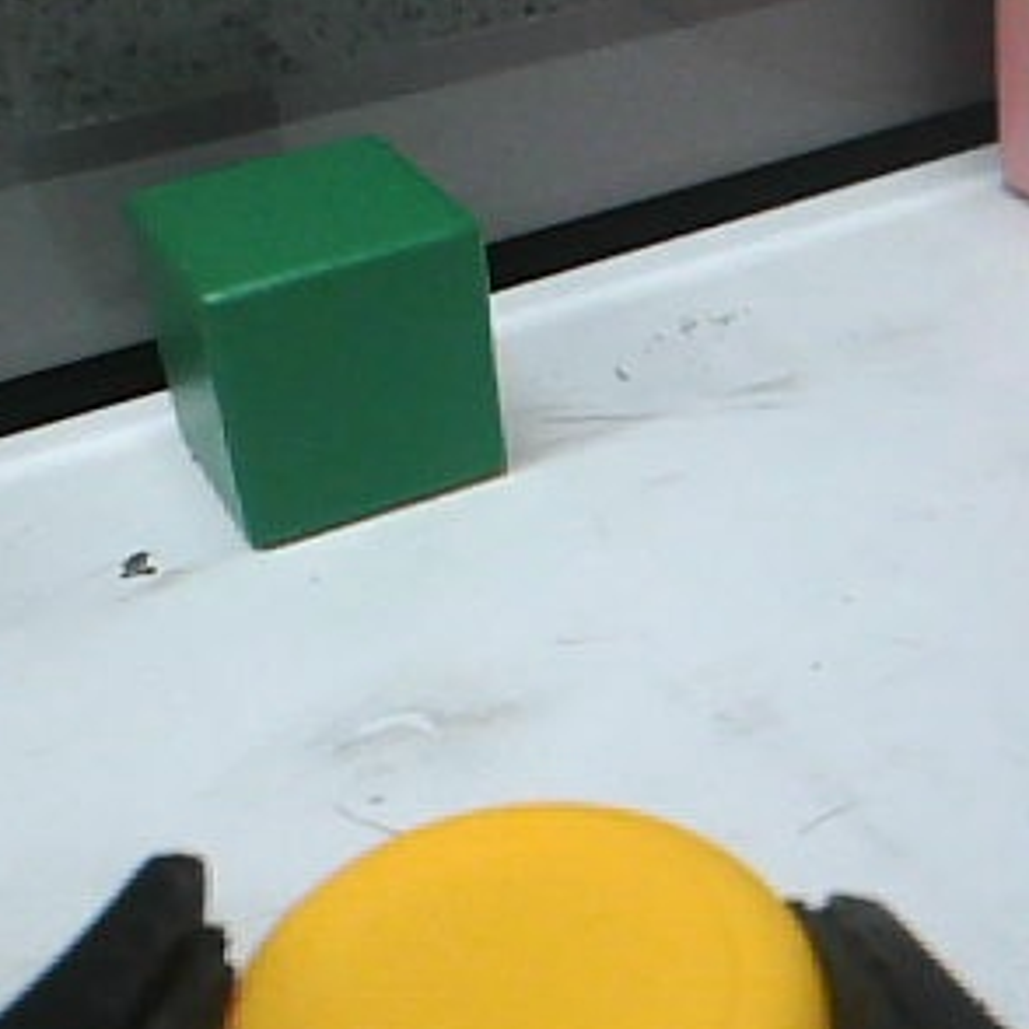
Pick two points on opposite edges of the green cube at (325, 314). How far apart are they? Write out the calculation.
Actual span ≈ 6.5 cm
Edges: (284, 156), (377, 508)
Span in the image = √((377 − 284)² + (508 − 156)²) = 364 px
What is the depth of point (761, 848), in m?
0.227
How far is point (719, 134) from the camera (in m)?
0.377
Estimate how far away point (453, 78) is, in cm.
33.9
